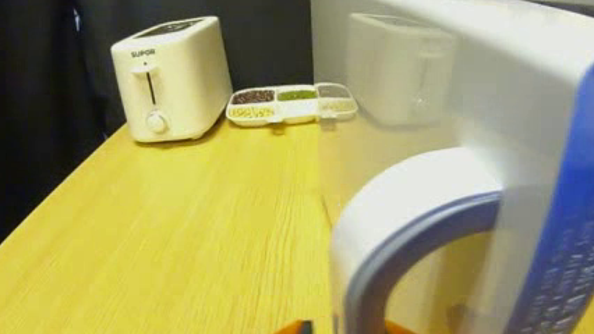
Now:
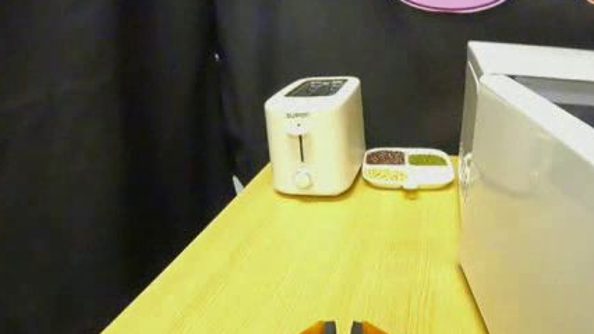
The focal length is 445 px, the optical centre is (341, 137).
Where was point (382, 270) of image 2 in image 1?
[239, 209]
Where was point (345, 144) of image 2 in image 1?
[199, 81]
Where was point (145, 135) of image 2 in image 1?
[3, 101]
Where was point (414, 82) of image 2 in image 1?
[281, 21]
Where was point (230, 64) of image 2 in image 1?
[88, 20]
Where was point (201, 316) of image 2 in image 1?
[42, 276]
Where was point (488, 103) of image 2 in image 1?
out of view
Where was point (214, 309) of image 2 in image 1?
[55, 267]
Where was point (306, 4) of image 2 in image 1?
out of view
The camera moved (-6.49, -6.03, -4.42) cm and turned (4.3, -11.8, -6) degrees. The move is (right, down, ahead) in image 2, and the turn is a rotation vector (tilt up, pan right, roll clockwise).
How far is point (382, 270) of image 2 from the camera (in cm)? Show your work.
Match in image 1: (239, 209)
Lens distortion: too large to triangulate
Depth by eye ≈ 45.6 cm
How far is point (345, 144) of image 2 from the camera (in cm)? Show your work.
Match in image 1: (199, 81)
Lens distortion: too large to triangulate
Depth by eye ≈ 61.3 cm
